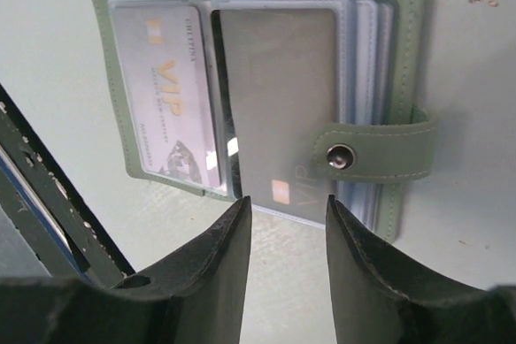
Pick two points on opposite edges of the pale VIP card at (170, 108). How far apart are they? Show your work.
Actual size ≈ 8.8 cm
Edge pixels: (152, 0), (182, 180)
Size in pixels = √((182 - 152)² + (180 - 0)²) = 182 px
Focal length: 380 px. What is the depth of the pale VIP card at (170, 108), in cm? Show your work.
Distance from the camera = focal length · actual size / size in pixels = 380 · 8.8 / 182 = 18.4 cm
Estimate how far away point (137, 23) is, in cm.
17.5
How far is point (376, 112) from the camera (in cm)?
13.7
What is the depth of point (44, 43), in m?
0.23
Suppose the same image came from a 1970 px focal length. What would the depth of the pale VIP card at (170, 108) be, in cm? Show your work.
Distance from the camera = focal length · actual size / size in pixels = 1970 · 8.8 / 182 = 95.3 cm
